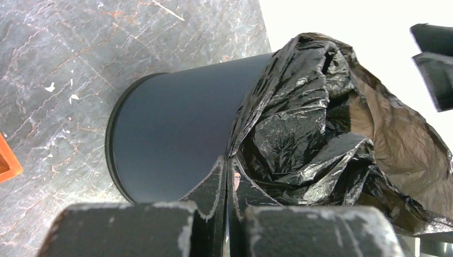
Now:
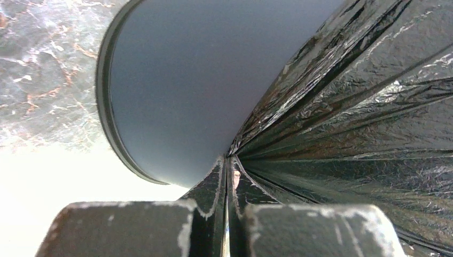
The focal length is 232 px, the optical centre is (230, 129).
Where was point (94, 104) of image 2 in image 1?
[95, 161]
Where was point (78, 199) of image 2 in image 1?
hidden
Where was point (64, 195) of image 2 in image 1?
hidden
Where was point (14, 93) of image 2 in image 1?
[44, 167]
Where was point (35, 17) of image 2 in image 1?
[51, 118]
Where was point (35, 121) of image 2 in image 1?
[58, 181]
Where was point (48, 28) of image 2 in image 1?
[59, 121]
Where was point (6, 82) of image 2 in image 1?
[38, 161]
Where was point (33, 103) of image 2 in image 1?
[55, 170]
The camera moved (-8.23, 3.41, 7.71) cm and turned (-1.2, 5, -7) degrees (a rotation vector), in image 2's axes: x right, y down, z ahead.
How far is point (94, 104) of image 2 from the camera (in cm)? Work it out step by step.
Same point in image 1: (95, 161)
Lens distortion: small
Corrected for the turn = (95, 161) rotated by (1.2, -5, 7) degrees = (64, 139)
Disparity in y = 139 - 104 = 35 px
Pixels from centre = 139 - 129 = 10 px
Depth = (focal length * move down - pixels from centre * move ahead) / disparity = (232 * 3.41 - 10 * 7.71) / 35 = (791.12 - 77.1) / 35 = 714.02 / 35 = 20.4 cm
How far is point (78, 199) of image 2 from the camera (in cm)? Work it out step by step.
Same point in image 1: hidden, so can't triangulate
Depth: about 19.8 cm
